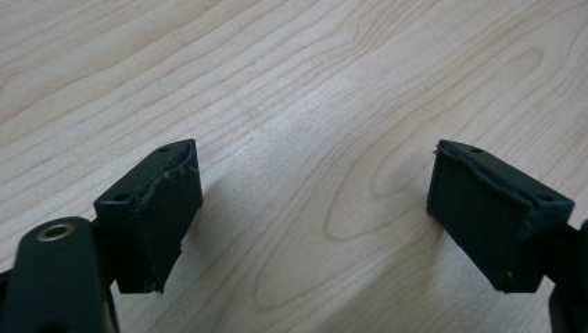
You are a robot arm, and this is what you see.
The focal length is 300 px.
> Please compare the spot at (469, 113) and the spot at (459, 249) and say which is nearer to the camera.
spot at (459, 249)
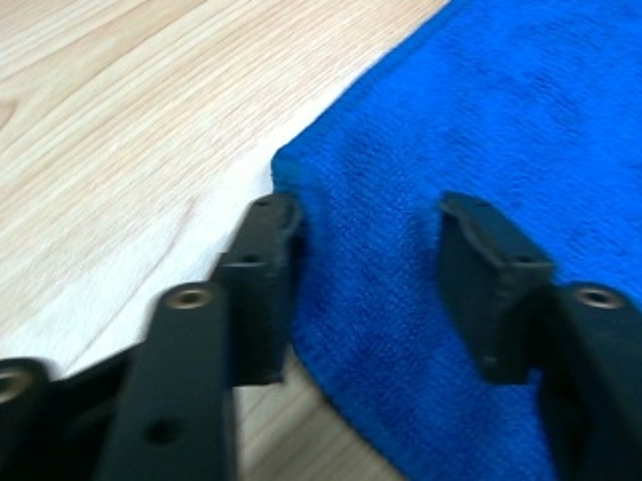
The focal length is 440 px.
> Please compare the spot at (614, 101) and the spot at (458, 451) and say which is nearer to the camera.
spot at (458, 451)
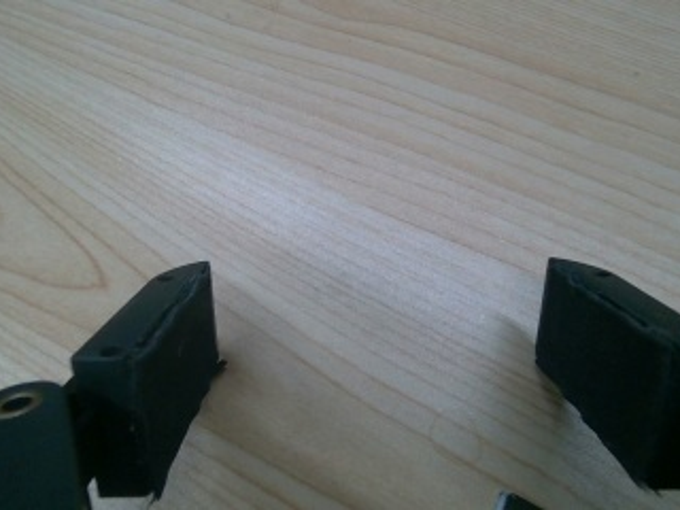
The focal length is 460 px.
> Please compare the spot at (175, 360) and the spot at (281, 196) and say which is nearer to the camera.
spot at (175, 360)
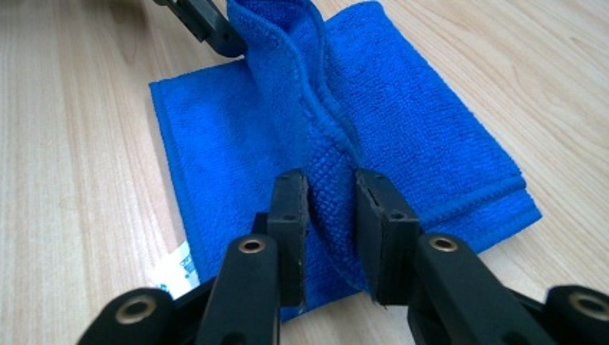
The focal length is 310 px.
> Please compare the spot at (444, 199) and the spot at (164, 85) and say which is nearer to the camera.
spot at (444, 199)
